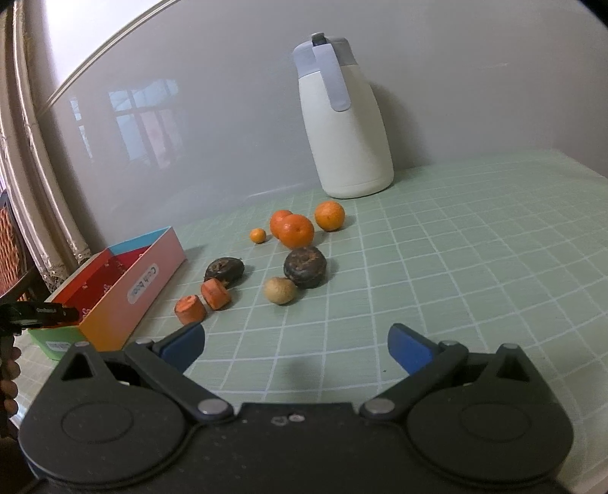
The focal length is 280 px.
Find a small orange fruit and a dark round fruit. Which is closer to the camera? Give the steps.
Small orange fruit: at (330, 215), depth ≈ 33.9 cm
Dark round fruit: at (304, 266), depth ≈ 26.0 cm
Compare the depths: 26.0 < 33.9
Closer: dark round fruit
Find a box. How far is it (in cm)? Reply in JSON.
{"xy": [113, 290], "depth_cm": 26.6}
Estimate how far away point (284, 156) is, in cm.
53.7
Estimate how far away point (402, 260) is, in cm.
25.8
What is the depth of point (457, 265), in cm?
22.3
